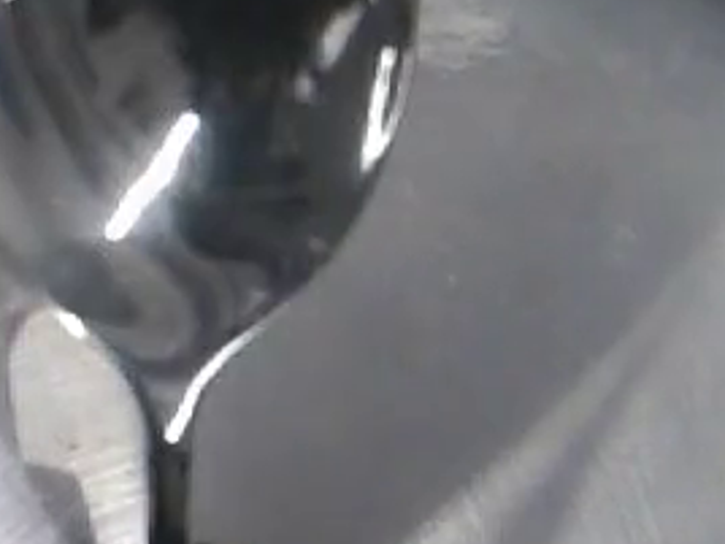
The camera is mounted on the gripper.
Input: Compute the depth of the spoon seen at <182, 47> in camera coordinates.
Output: 3.9 inches
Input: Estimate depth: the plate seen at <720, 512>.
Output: 7.2 inches
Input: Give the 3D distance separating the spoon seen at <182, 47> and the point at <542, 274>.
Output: 3.4 inches
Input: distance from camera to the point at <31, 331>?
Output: 5.8 inches
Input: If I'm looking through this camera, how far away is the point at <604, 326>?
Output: 7.0 inches
